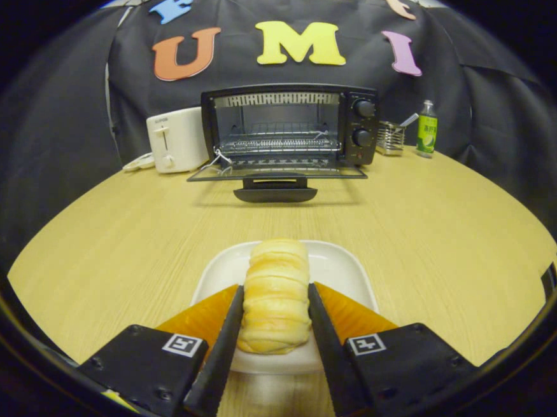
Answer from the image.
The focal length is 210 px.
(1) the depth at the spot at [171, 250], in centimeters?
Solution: 21.1
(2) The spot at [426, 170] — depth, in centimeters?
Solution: 40.3
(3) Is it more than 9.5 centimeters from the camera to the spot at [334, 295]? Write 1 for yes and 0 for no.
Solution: 1
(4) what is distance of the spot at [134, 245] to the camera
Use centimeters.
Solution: 21.7
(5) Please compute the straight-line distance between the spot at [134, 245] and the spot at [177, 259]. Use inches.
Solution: 3.1
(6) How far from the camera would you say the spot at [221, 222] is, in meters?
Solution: 0.258
